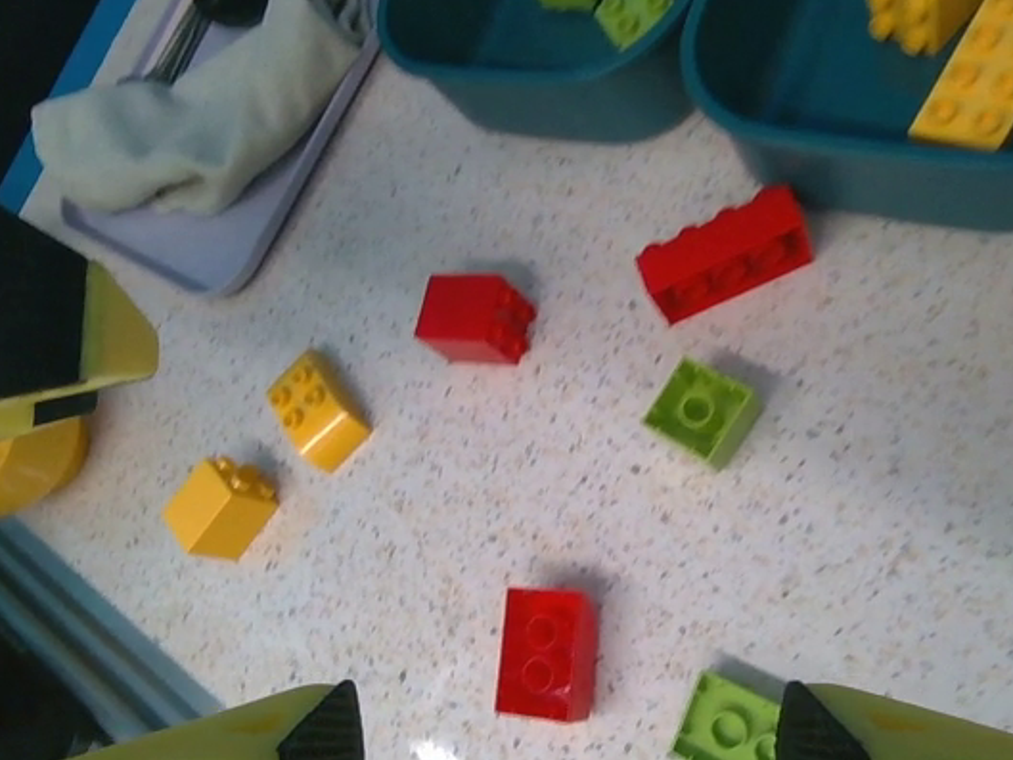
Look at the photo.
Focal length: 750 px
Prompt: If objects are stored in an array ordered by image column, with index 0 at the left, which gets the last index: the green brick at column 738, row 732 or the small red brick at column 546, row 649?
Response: the green brick

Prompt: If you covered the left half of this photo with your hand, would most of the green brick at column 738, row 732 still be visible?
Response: yes

